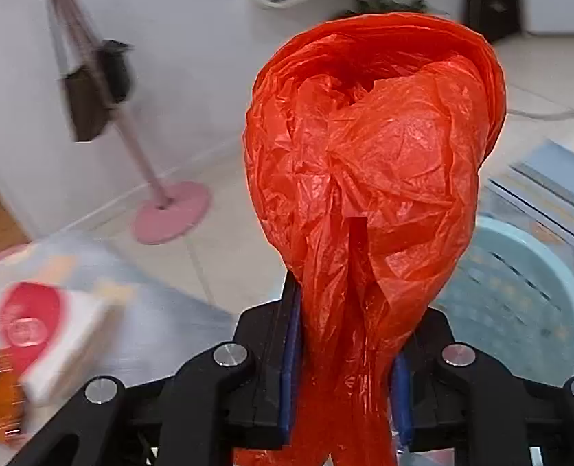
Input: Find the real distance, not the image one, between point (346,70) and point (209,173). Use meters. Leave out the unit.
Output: 1.77
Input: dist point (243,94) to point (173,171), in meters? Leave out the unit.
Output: 0.46
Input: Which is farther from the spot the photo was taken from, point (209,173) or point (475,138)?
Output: point (209,173)
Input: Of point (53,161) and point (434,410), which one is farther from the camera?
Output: point (53,161)
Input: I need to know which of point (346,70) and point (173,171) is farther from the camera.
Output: point (173,171)
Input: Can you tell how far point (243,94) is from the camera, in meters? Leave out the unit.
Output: 1.77
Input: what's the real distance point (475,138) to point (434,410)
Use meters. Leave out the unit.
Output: 0.06
